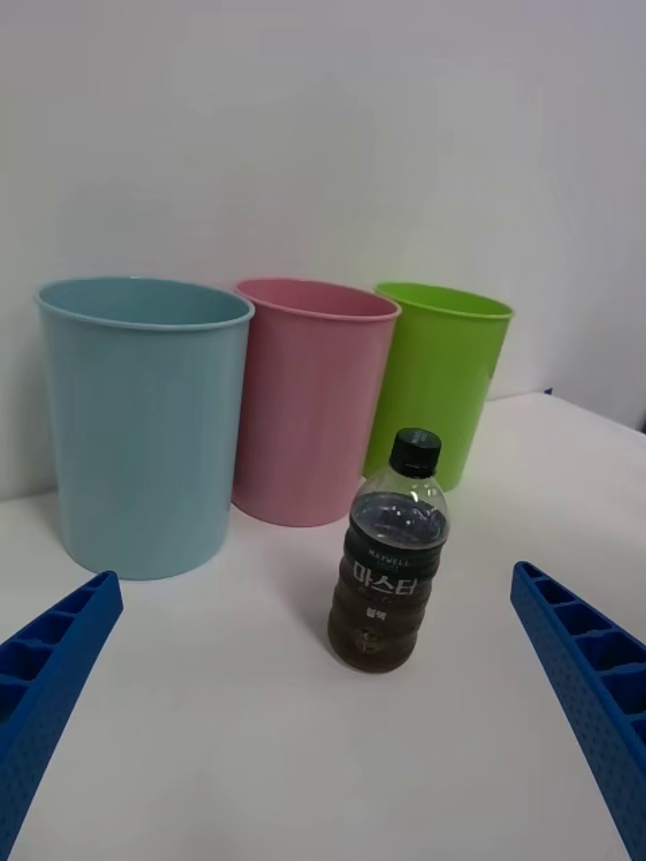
The estimated width of the bottle seen at 389,568 is 0.066 m.
From where the picture was taken, the bottle seen at 389,568 is about 0.346 m away.
The distance from the camera to the light blue bin seen at 141,421 is 0.384 m.
